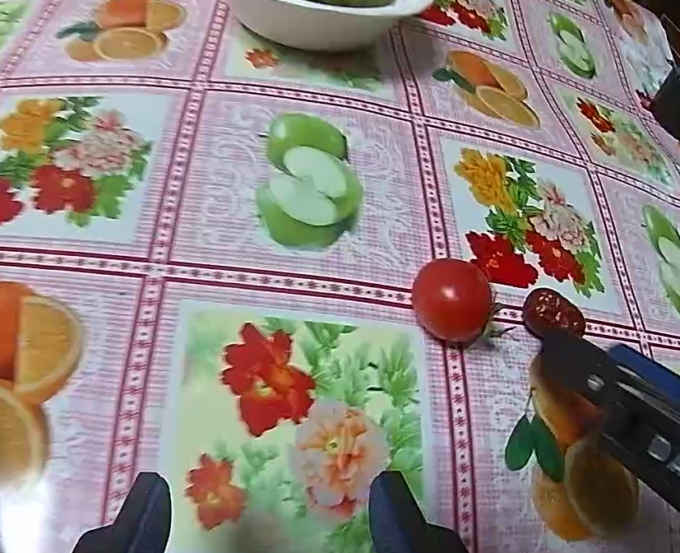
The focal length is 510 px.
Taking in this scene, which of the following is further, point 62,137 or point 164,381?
point 62,137

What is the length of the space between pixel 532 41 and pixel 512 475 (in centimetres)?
37.2

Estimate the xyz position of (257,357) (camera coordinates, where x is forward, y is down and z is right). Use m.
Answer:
(0.183, 0.030, -0.030)

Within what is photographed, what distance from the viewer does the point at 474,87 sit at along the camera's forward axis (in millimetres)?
326

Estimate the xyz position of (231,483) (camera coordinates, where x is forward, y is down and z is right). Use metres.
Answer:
(0.155, 0.068, -0.035)

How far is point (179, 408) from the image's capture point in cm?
16.4

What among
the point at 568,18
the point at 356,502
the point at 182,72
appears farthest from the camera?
the point at 568,18

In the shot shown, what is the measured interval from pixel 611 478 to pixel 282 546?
14.9cm

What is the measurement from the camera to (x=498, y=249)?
24.6 centimetres

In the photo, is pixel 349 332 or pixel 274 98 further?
pixel 274 98

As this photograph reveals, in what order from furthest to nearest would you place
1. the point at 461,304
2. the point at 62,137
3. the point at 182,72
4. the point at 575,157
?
the point at 575,157 → the point at 182,72 → the point at 62,137 → the point at 461,304

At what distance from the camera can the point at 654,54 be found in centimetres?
47.8

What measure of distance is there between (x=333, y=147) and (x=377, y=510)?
189 mm

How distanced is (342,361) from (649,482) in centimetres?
11.8

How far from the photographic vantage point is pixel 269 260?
208 millimetres

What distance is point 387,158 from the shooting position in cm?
25.9

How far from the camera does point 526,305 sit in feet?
0.718

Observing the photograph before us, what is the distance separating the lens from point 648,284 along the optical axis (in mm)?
269

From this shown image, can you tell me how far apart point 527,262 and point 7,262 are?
24.2 cm

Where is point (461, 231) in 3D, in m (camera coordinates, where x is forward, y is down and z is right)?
(0.246, -0.023, 0.060)

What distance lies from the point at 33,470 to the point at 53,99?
0.649 feet

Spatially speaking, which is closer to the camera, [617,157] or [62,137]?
[62,137]

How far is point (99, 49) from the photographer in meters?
0.265
